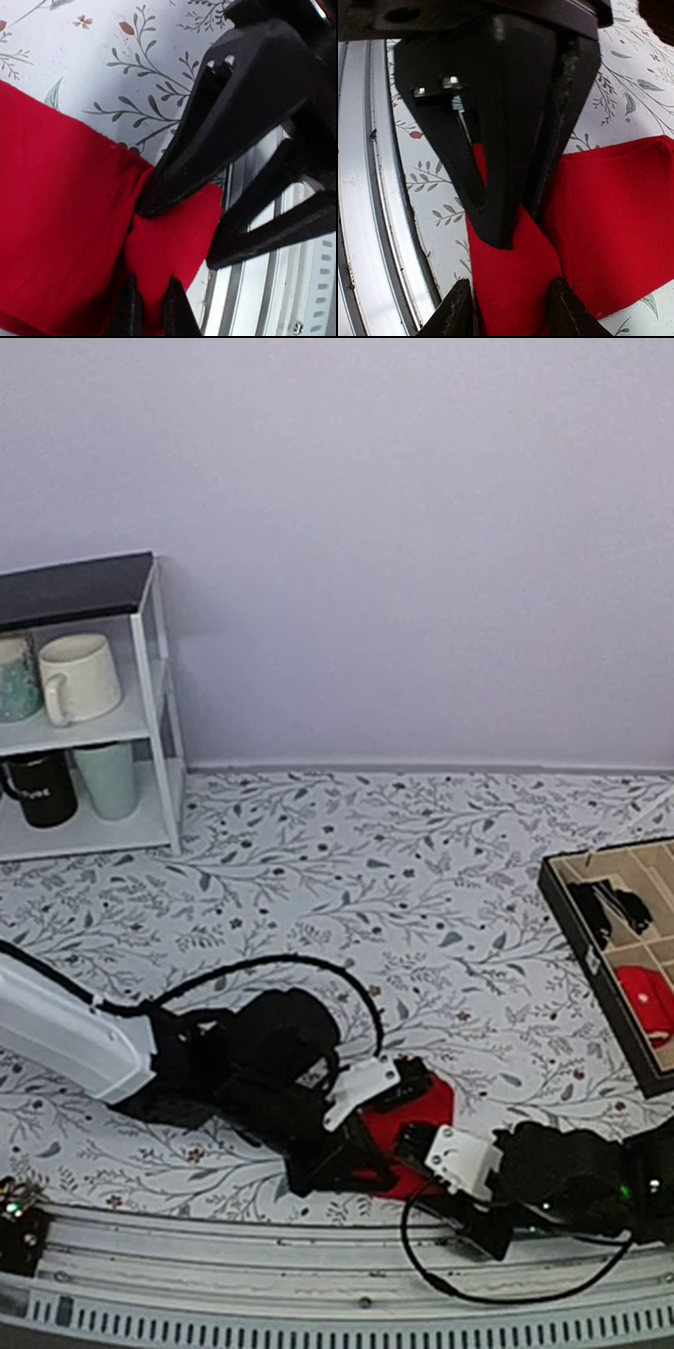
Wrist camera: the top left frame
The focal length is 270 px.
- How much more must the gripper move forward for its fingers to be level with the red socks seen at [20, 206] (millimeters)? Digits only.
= 10
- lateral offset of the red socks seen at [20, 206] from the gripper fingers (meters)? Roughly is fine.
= left: 0.05
